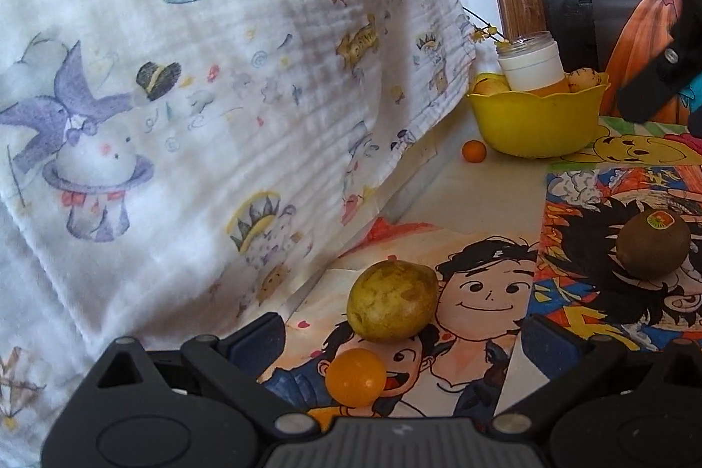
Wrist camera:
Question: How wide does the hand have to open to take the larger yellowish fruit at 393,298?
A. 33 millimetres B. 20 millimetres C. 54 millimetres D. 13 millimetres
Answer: C

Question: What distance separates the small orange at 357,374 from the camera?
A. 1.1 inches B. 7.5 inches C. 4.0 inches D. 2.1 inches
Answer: B

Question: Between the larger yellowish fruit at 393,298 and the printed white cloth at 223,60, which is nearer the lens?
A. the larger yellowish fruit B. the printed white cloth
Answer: B

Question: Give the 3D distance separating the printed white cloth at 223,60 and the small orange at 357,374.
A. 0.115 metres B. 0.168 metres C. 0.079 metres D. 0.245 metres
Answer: B

